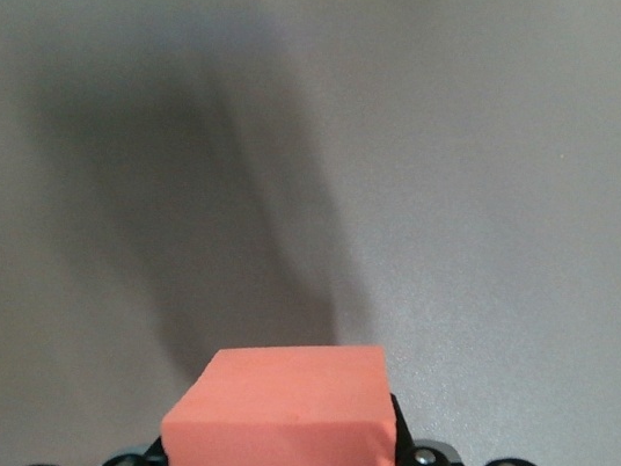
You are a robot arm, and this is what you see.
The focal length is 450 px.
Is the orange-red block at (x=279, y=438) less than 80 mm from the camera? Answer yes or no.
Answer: No.
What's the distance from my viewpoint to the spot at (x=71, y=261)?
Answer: 219 mm or so.
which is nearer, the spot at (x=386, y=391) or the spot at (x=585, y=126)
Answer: The spot at (x=386, y=391), by the look of it.
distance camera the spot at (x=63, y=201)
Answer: That's 220 mm.
